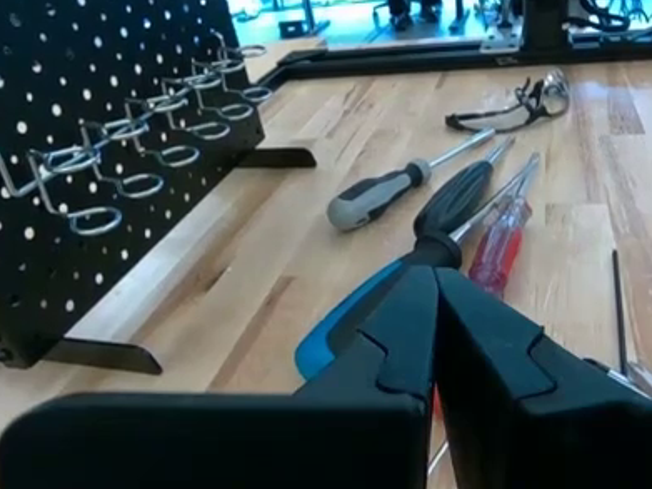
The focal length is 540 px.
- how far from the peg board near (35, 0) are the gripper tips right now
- 30.6 cm
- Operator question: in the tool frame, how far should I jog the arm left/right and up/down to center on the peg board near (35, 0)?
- 20.5 cm left, 5.8 cm up
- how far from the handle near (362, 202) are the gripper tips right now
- 30.6 cm
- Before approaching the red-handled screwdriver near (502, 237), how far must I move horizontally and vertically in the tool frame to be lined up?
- 7.1 cm right, 9.6 cm down
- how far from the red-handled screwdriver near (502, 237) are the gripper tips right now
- 27.1 cm
